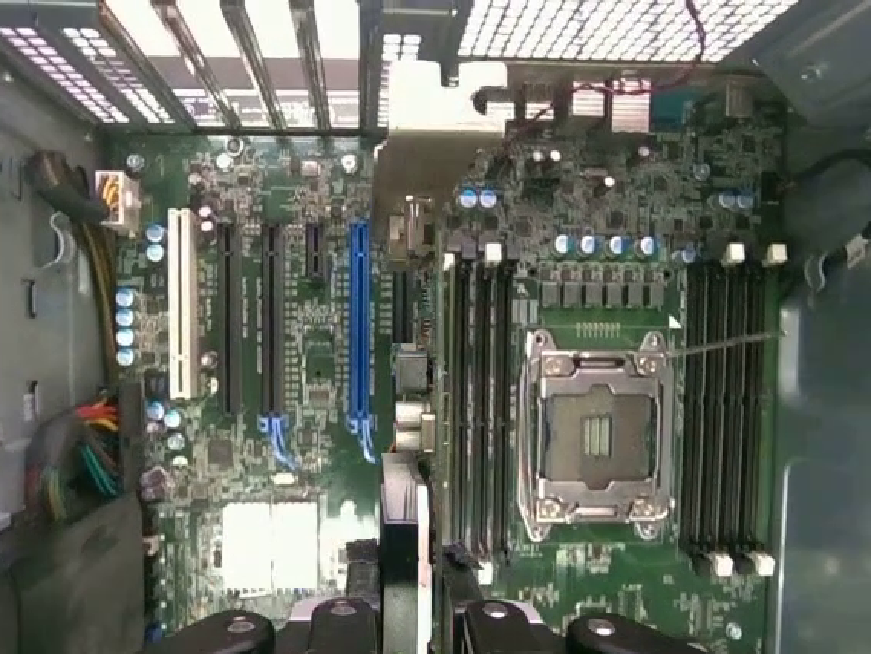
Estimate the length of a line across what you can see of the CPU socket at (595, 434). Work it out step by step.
Actual size ≈ 8.3 cm
Endpoints: (595, 351), (595, 521)
Size in the image = 521 - 351 = 170 px
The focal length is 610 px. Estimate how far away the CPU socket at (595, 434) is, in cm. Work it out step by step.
Distance from the camera = focal length * actual size / size in the image = 610 * 8.3 / 170 = 29.8 cm
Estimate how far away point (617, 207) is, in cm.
28.9
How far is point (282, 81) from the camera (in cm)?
23.0
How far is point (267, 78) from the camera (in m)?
0.228
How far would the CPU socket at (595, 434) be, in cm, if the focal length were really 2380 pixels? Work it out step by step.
Distance from the camera = focal length * actual size / size in the image = 2380 * 8.3 / 170 = 116.2 cm
